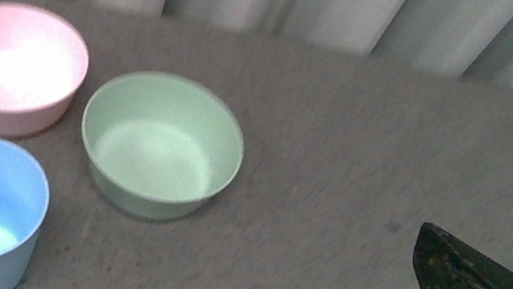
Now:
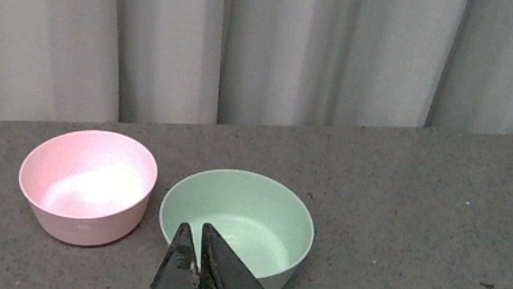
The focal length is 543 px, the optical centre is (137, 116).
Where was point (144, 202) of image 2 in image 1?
[68, 99]
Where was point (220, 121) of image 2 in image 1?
[166, 12]
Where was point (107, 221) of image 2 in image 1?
[23, 115]
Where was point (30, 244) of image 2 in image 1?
out of view
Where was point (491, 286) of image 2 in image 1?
[396, 229]
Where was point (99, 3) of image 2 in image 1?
out of view
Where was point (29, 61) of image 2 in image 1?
out of view
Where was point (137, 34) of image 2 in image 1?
out of view
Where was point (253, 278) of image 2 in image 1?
on the gripper
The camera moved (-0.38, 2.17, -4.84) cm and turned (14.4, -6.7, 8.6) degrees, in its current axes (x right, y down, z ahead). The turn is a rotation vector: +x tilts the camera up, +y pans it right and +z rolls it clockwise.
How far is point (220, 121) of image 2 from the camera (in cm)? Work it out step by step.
Match in image 1: (166, 12)
Lens distortion: small
Corrected for the turn = (166, 12) rotated by (-14.4, 6.7, -8.6) degrees = (224, 141)
Shift in y = 141 − 121 = 20 px
Pixels from centre = 141 − 116 = 25 px
Depth = (focal length × move down − pixels from centre × move ahead) / shift = (543 × 2.17 − 25 × (-4.84)) / 20 = (1178.31 − (-121)) / 20 = 1299.31 / 20 = 65.0 cm
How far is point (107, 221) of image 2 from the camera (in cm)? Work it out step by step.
Match in image 1: (23, 115)
Lens distortion: small
Corrected for the turn = (23, 115) rotated by (-14.4, 6.7, -8.6) degrees = (97, 266)
Shift in y = 266 − 221 = 45 px
Pixels from centre = 266 − 116 = 150 px
Depth = (focal length × move down − pixels from centre × move ahead) / shift = (543 × 2.17 − 150 × (-4.84)) / 45 = (1178.31 − (-726)) / 45 = 1904.31 / 45 = 42.3 cm
